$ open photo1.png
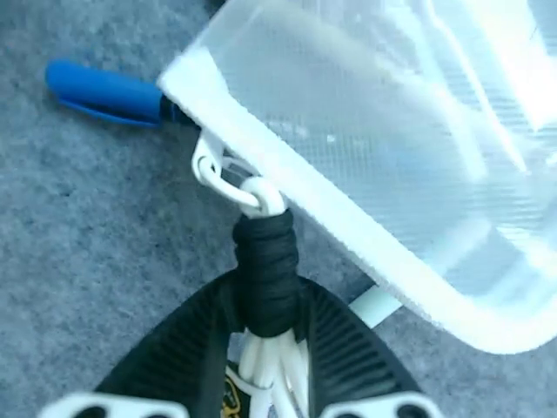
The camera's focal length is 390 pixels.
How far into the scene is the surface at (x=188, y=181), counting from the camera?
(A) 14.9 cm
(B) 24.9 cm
A
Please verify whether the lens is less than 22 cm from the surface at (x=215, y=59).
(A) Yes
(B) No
A
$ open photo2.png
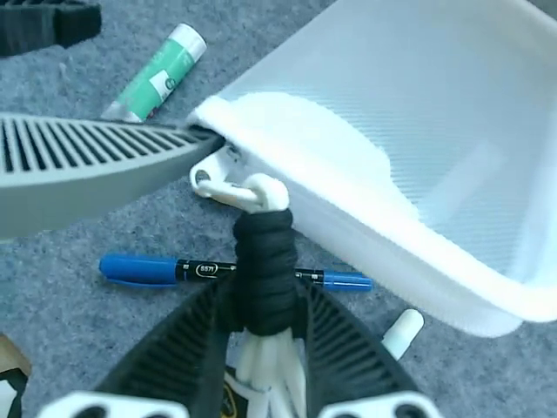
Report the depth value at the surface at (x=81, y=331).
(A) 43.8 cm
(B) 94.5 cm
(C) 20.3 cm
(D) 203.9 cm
C
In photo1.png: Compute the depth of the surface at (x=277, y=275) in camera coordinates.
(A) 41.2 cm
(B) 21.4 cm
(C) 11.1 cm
C
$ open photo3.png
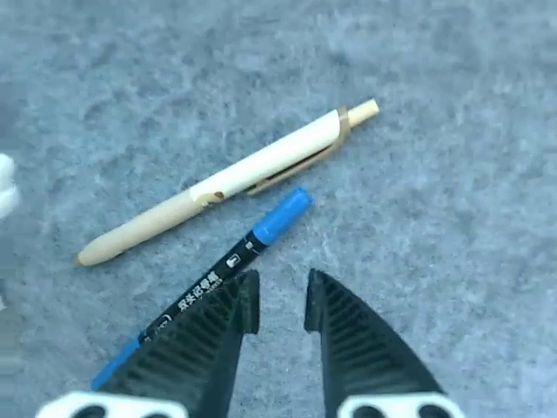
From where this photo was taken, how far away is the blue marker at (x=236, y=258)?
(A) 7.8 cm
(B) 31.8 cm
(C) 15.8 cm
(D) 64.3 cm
C
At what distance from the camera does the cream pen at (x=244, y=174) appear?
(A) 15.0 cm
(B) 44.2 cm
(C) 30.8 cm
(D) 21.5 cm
A
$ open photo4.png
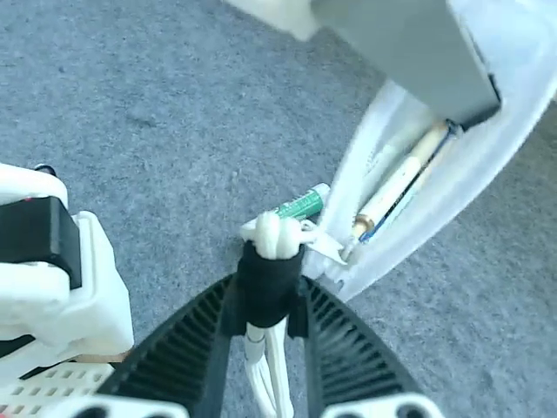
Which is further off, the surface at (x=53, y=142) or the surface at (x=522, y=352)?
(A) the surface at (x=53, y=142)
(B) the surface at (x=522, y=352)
A
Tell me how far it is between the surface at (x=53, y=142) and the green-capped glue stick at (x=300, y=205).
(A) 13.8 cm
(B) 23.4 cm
B
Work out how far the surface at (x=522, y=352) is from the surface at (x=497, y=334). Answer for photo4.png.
1.9 cm.
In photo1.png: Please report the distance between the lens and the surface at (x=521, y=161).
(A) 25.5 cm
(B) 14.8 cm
B
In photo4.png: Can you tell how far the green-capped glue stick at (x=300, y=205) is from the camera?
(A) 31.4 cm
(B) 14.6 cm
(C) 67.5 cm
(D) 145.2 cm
A
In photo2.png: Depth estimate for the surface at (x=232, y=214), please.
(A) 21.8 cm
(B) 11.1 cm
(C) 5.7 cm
A
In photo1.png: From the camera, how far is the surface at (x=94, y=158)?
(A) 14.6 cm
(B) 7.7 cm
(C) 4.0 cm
A
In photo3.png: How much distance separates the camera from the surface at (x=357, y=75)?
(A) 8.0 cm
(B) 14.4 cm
B
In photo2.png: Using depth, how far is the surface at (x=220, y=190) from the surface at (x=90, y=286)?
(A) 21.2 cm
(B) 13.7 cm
B
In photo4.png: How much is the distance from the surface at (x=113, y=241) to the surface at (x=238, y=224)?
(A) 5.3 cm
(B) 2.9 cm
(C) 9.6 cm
C
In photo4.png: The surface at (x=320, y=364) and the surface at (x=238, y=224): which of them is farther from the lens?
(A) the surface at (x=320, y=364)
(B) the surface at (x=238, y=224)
B
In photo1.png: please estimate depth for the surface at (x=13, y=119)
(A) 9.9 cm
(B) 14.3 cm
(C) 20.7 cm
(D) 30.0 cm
B
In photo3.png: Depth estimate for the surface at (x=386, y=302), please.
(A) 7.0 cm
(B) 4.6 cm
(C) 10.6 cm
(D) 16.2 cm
D
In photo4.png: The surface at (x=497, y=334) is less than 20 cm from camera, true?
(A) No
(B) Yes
A
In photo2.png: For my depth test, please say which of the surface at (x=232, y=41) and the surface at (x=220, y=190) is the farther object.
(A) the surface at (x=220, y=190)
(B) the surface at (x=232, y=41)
B
